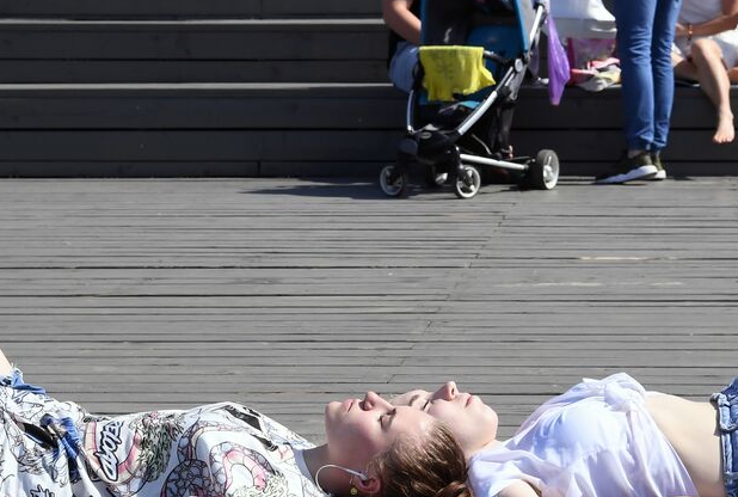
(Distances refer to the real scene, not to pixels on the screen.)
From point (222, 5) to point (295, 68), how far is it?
8.47 ft

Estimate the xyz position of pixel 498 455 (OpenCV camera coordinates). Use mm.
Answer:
(279, 447, 3966)

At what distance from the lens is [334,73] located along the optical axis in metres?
12.4

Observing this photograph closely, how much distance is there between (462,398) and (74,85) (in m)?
8.67

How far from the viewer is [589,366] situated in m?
5.80

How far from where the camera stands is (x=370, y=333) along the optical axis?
646 centimetres

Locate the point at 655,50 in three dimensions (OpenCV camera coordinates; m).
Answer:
(1.63, -1.13, 10.54)

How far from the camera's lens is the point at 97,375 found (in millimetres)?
5866

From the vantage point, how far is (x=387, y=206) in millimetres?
9896

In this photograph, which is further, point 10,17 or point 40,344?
point 10,17

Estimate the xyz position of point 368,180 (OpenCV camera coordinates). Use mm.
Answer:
(-2, -405, 11152)

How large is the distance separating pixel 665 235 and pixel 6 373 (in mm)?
4957

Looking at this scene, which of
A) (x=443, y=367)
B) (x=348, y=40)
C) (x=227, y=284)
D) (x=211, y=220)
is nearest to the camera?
(x=443, y=367)

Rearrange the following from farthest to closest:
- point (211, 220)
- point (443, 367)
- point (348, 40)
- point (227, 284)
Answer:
point (348, 40), point (211, 220), point (227, 284), point (443, 367)

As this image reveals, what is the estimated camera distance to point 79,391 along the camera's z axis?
566 centimetres

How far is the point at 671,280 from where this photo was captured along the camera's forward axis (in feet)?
24.2

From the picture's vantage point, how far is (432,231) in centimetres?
897

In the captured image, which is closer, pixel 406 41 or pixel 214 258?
pixel 214 258

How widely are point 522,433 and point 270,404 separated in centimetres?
150

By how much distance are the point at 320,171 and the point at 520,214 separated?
84.3 inches

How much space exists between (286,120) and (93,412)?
6.17m

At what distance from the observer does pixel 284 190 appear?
34.8 feet

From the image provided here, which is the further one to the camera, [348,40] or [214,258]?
[348,40]
